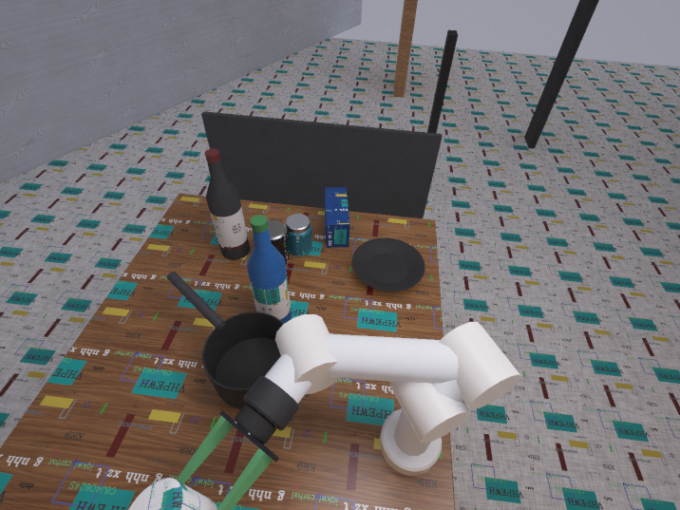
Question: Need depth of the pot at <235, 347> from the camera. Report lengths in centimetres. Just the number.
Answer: 84

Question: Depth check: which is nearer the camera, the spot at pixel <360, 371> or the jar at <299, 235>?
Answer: spot at pixel <360, 371>

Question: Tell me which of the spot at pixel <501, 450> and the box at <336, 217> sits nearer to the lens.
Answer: box at <336, 217>

